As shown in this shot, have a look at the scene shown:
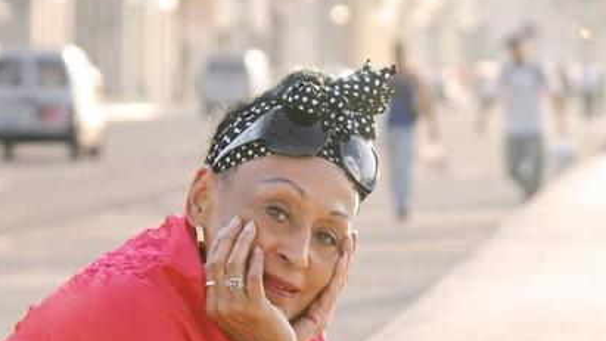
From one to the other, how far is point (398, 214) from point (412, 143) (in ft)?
4.20

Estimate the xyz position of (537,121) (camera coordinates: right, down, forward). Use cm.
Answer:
(224, -46, 2939)

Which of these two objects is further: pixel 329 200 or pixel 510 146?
pixel 510 146

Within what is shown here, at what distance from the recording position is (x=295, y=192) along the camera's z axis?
4.81 m

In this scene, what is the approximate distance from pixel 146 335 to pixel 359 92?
1.75ft

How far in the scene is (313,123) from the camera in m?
4.88

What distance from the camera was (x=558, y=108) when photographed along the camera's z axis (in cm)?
3401

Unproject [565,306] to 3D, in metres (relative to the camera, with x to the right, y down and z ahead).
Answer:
(1.02, 0.53, 11.94)

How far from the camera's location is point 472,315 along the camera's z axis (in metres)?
11.5

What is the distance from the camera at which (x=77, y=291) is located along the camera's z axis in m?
4.78

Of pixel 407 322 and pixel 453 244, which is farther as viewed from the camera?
pixel 453 244

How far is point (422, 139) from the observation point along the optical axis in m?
60.7

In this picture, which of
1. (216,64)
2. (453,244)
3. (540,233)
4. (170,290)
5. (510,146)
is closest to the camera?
(170,290)

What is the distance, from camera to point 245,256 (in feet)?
15.6

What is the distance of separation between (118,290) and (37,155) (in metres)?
42.9

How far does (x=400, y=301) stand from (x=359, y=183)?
44.9 feet

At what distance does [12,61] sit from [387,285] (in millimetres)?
25427

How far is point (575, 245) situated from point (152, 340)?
11327mm

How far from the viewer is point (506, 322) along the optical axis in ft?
36.6

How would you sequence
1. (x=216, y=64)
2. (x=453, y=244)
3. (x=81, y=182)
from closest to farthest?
(x=453, y=244), (x=81, y=182), (x=216, y=64)

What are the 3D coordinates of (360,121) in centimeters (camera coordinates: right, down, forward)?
(9, -8, 495)

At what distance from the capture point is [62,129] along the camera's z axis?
44.3 metres

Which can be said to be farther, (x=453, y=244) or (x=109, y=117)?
(x=109, y=117)
